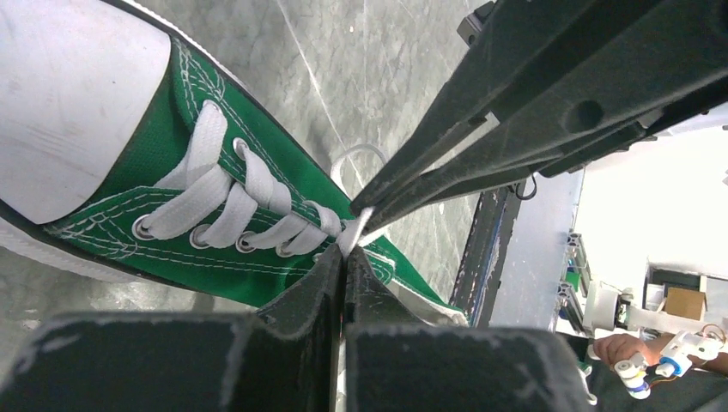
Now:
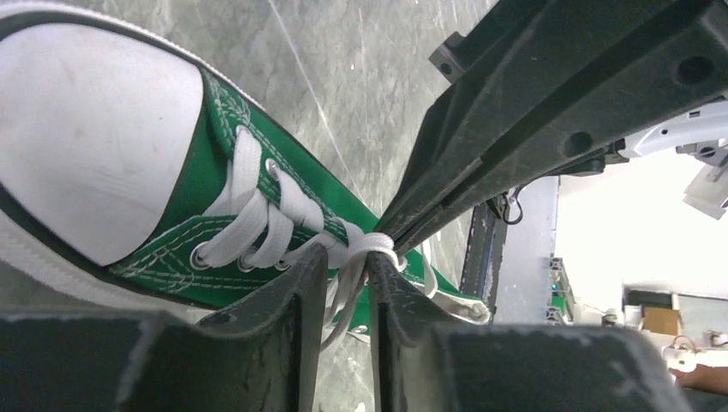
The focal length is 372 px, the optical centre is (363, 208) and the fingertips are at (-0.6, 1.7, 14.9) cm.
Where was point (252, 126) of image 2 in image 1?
[225, 103]
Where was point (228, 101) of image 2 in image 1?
[199, 74]
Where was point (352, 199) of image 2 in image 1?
[327, 182]
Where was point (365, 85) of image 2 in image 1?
[365, 49]
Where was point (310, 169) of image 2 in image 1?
[285, 151]
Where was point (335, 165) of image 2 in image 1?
[326, 135]
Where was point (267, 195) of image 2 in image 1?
[230, 172]
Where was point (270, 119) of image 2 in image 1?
[248, 96]
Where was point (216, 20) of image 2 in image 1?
out of view
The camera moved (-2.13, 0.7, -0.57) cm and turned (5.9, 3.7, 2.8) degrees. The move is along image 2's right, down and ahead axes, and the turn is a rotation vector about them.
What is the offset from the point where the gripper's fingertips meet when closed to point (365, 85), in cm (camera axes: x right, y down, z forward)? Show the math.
Same point in image 1: (365, 49)
Lens distortion: small
Without the rotation = (365, 49) rotated by (-5.9, -3.7, -2.8) degrees = (335, 93)
Disparity in x = 335 - 365 = -30 px
Pixels from centre = 335 - 363 = -28 px
Depth = (focal length * move right - pixels from centre * move ahead) / disparity = (372 * (-2.13) - (-28) * (-0.57)) / (-30) = (-792.36 - 15.96) / (-30) = -808.32 / (-30) = 26.9 cm
Right of the camera = (x - centre x) * depth / focal length = (365 - 363) * 26.9 / 372 = 0.1 cm
Down from the camera = (y - centre y) * depth / focal length = (85 - 208) * 26.9 / 372 = -8.9 cm
From the fingertips = (right, down, depth) - fingertips = (0.1, -8.9, 26.9) - (-0.6, 1.7, 14.9) = (0.7, -10.6, 12.0) cm
Between the fingers? no
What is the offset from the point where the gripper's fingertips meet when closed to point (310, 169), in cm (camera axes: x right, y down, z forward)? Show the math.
Same point in image 1: (285, 151)
Lens distortion: small
Without the rotation = (285, 151) rotated by (-5.9, -3.7, -2.8) degrees = (259, 194)
Disparity in x = 259 - 310 = -51 px
Pixels from centre = 259 - 363 = -104 px
Depth = (focal length * move right - pixels from centre * move ahead) / disparity = (372 * (-2.13) - (-104) * (-0.57)) / (-51) = (-792.36 - 59.28) / (-51) = -851.64 / (-51) = 16.7 cm
Right of the camera = (x - centre x) * depth / focal length = (310 - 363) * 16.7 / 372 = -2.4 cm
Down from the camera = (y - centre y) * depth / focal length = (169 - 208) * 16.7 / 372 = -1.8 cm
From the fingertips = (right, down, depth) - fingertips = (-2.4, -1.8, 16.7) - (-0.6, 1.7, 14.9) = (-1.8, -3.5, 1.8) cm
Between the fingers? no
